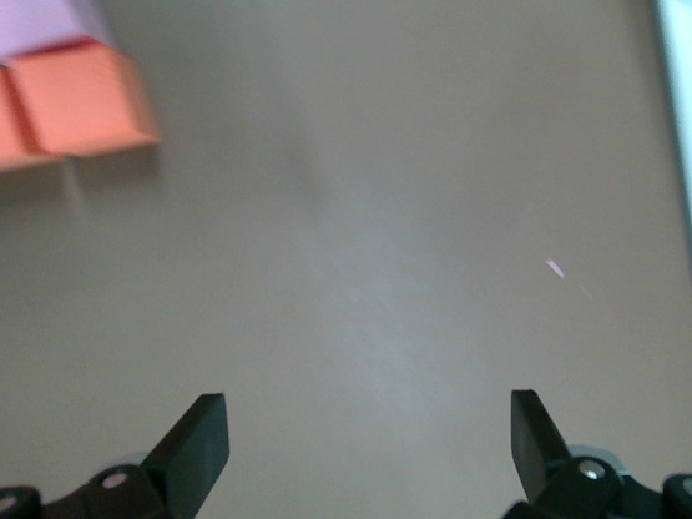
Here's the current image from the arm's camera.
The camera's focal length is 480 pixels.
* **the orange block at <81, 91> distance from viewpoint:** 33.2 cm.
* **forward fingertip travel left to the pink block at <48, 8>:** 17.3 cm.
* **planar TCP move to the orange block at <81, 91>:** Left: 21.0 cm; up: 12.9 cm.
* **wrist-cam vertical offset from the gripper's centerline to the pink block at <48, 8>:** Up: 18.1 cm.
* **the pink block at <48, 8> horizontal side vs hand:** Left.
